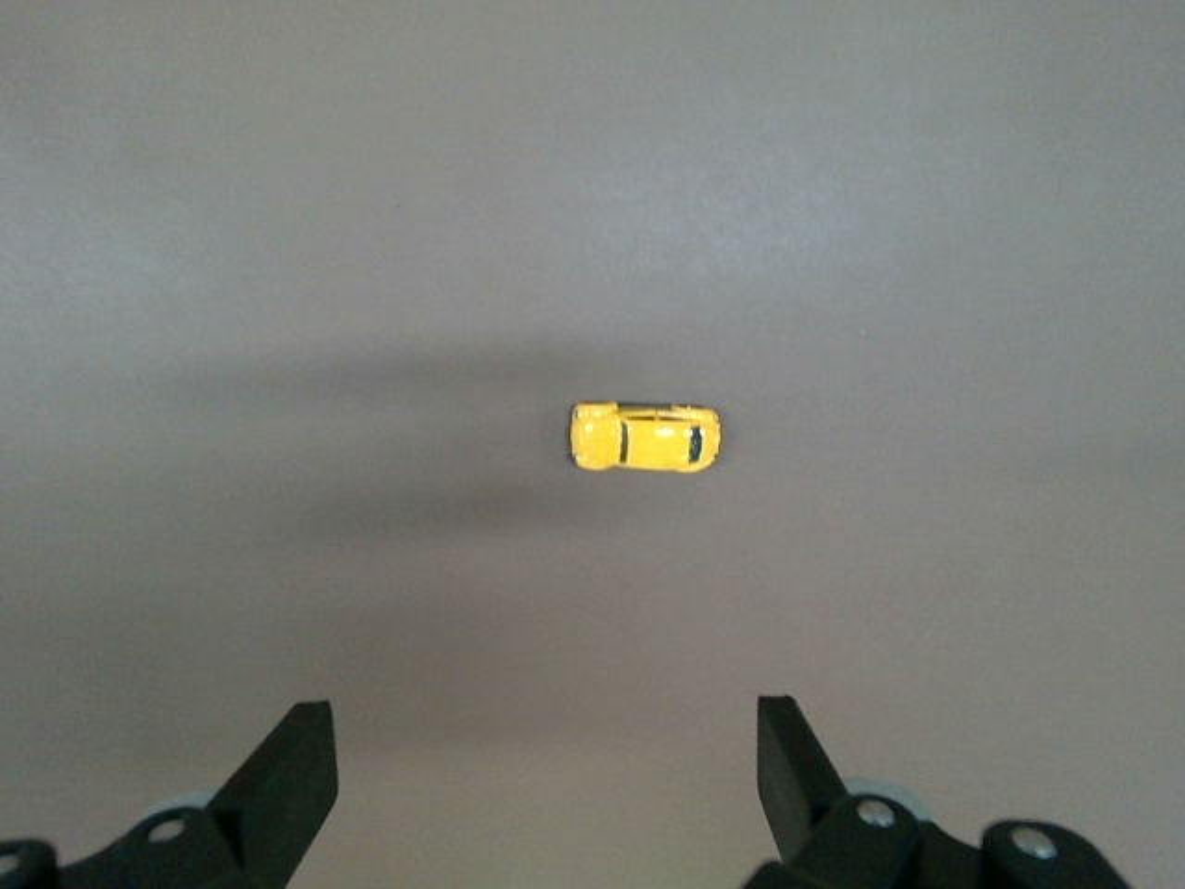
Work out how far the yellow beetle car is from the camera's viewpoint.
Options: 6.9 centimetres | 25.9 centimetres | 13.4 centimetres | 50.1 centimetres
Answer: 50.1 centimetres
Can you estimate how long the yellow beetle car is?
Options: 10.5 centimetres | 6.1 centimetres
Answer: 10.5 centimetres
Is the yellow beetle car more than 9 centimetres in width?
Options: Yes | No
Answer: No
